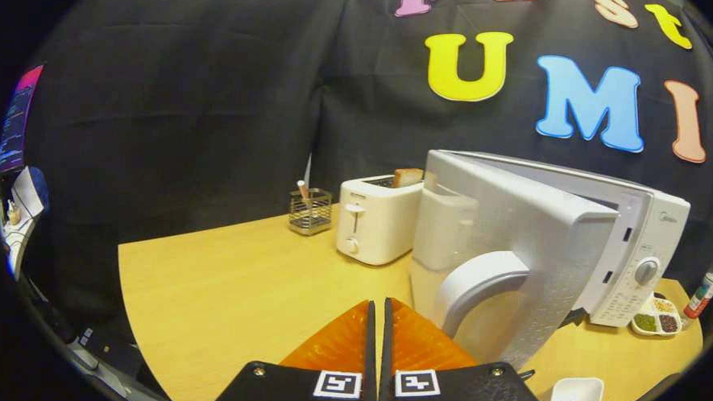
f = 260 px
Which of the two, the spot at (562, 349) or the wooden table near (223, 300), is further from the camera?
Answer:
wooden table near (223, 300)
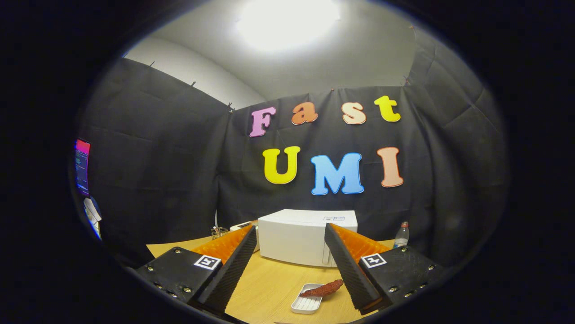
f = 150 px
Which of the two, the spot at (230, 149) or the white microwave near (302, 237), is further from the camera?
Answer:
spot at (230, 149)
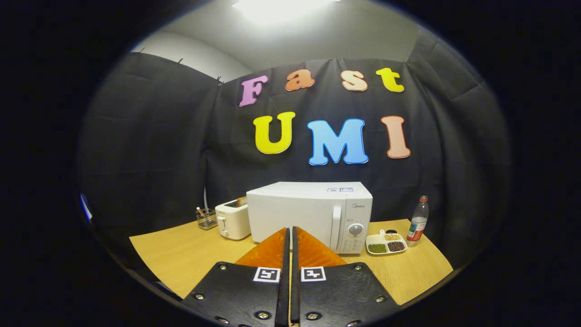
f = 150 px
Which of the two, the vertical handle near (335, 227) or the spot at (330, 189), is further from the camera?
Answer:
spot at (330, 189)
